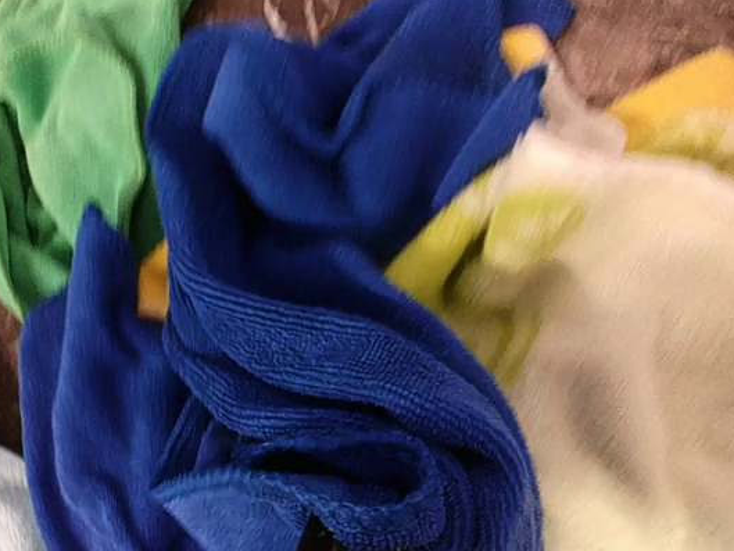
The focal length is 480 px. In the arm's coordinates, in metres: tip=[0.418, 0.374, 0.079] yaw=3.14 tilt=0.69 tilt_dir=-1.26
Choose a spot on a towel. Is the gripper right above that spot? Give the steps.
Towel: at (79, 39)
Spot straight below the gripper: (390, 460)
Gap right in the image: about -0.137 m
Gap up in the image: about 0.174 m
Image right, in the arm's axes = (cos(yaw), sin(yaw)) = (cos(3.14), sin(3.14)) = (-1.000, 0.002)
Image up, in the arm's axes = (-sin(yaw), cos(yaw)) = (-0.002, -1.000)
Move = gap right * image right + gap up * image up = -0.137 * (-1.000, 0.002) + 0.174 * (-0.002, -1.000) = (0.137, -0.174) m
Goal = tip + move = (0.418, 0.374) + (0.137, -0.174) = (0.555, 0.200) m
Length of the move = sqrt(0.137^2 + (-0.174)^2) = 0.221 m
Lined up (within 0.02 m)? 0.221 >= 0.02, so no
